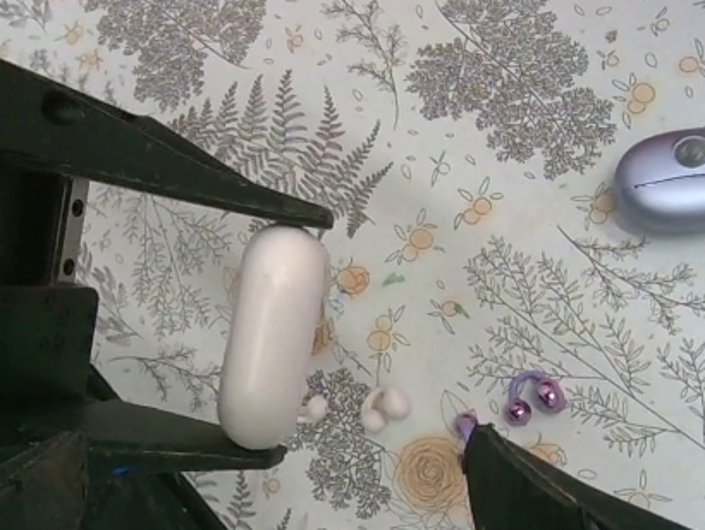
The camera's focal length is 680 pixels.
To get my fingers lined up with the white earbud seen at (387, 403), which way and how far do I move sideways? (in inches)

right by 2.2 inches

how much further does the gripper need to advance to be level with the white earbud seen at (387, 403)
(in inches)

5.2 inches

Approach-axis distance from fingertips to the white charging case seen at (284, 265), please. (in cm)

5.9 centimetres

